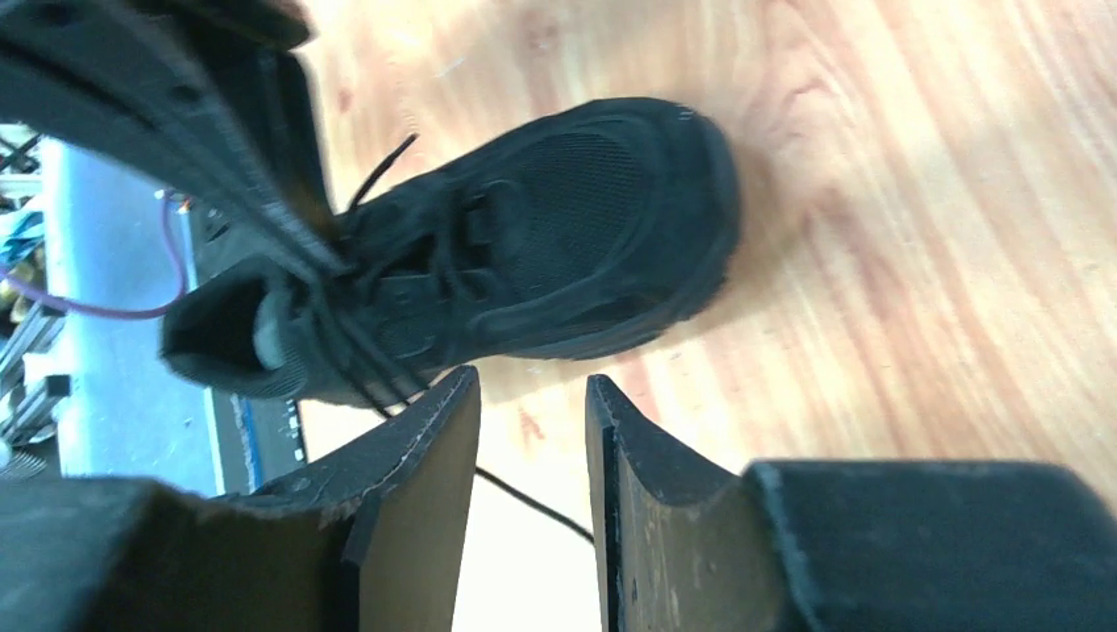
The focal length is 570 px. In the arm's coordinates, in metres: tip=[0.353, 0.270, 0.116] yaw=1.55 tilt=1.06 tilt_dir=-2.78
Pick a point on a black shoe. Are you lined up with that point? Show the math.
Black shoe: pixel (544, 250)
Going straight down, the gripper lands at: (678, 370)
Gap right in the picture ≈ -0.020 m
Gap up in the picture ≈ 0.043 m
Picture right, in the arm's axes = (cos(yaw), sin(yaw)) = (cos(1.55), sin(1.55)) = (0.021, 1.000)
Picture up, in the arm's axes = (-sin(yaw), cos(yaw)) = (-1.000, 0.021)
Move = gap right × picture right + gap up × picture up = -0.020 × (0.021, 1.000) + 0.043 × (-1.000, 0.021) = (-0.043, -0.019) m
Target = tip + move = (0.353, 0.270) + (-0.043, -0.019) = (0.310, 0.251) m
Length of the move = √((-0.043)² + (-0.019)²) = 0.047 m
Lined up (within 0.02 m)? 0.047 ≥ 0.02, so no
